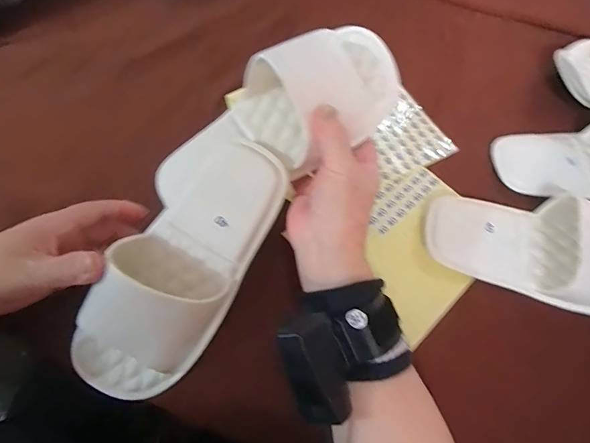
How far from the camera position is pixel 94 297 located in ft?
0.925

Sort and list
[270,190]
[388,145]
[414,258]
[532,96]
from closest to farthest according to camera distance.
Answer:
1. [270,190]
2. [414,258]
3. [388,145]
4. [532,96]

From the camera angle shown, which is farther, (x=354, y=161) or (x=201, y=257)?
(x=201, y=257)

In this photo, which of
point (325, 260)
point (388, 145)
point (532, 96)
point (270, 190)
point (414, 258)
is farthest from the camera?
point (532, 96)

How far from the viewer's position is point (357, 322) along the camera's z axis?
249 mm

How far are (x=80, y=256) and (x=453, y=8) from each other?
566 mm

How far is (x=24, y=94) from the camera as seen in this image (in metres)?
0.429

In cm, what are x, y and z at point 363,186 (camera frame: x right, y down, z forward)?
(5.0, -2.5, 27.1)

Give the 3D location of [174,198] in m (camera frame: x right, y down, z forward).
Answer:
(-0.103, -0.019, 0.318)

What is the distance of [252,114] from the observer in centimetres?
33.3

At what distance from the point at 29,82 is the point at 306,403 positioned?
18.57 inches

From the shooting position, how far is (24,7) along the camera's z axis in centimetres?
49.1

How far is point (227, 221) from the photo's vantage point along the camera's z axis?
0.308m

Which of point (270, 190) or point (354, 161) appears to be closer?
point (354, 161)

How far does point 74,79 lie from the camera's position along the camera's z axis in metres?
0.444

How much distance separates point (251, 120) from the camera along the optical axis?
330 mm

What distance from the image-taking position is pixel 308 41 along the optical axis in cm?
31.3

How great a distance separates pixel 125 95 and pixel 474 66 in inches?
17.47

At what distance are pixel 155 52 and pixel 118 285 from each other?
0.330 metres

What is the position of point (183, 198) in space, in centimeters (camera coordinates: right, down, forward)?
(-9.4, -1.9, 31.6)

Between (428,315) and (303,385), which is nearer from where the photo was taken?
(303,385)

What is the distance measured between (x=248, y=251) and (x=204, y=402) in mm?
131

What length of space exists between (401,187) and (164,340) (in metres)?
0.272
